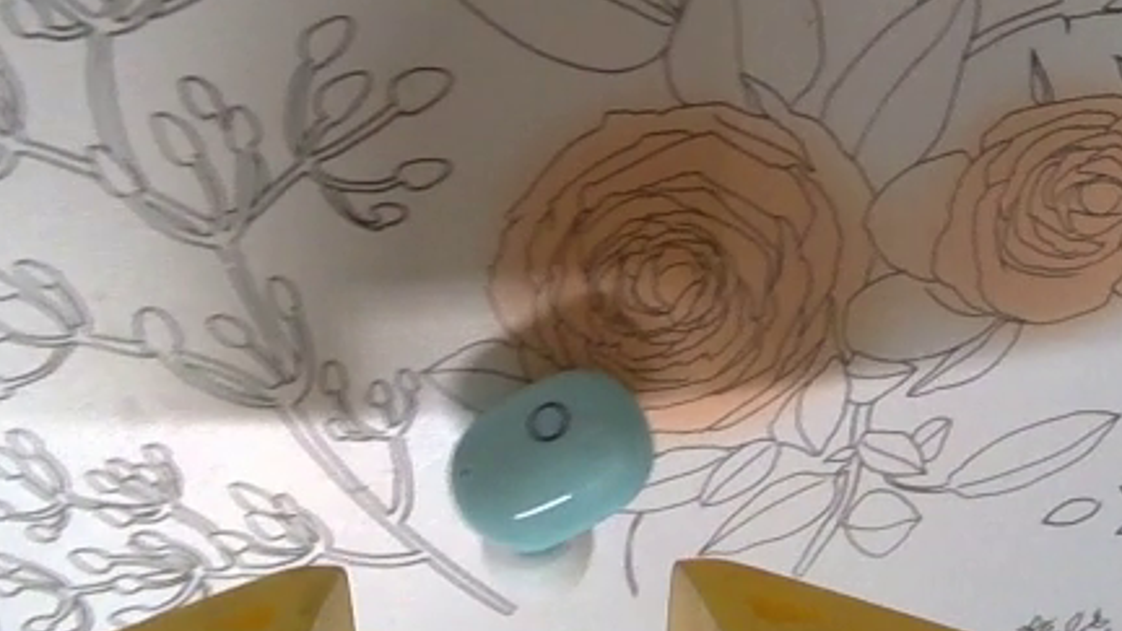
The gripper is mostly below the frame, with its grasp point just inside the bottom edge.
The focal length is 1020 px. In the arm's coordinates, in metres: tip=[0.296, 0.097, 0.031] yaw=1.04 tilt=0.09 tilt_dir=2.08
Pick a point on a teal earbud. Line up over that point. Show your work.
Teal earbud: at (551, 466)
Going straight down, the gripper lands at: (505, 520)
Error right in the picture: about 0.005 m
Error up in the picture: about 0.007 m
Picture right, in the arm's axes = (cos(yaw), sin(yaw)) = (cos(1.04), sin(1.04)) = (0.506, 0.862)
Picture up, in the arm's axes = (-sin(yaw), cos(yaw)) = (-0.862, 0.506)
Move = error right * picture right + error up * picture up = 0.005 * (0.506, 0.862) + 0.007 * (-0.862, 0.506) = (-0.004, 0.008) m
Target = tip + move = (0.296, 0.097) + (-0.004, 0.008) = (0.292, 0.105) m
Length of the move = sqrt((-0.004)^2 + 0.008^2) = 0.009 m
Lined up already (within 0.02 m)? 0.009 < 0.02, so yes
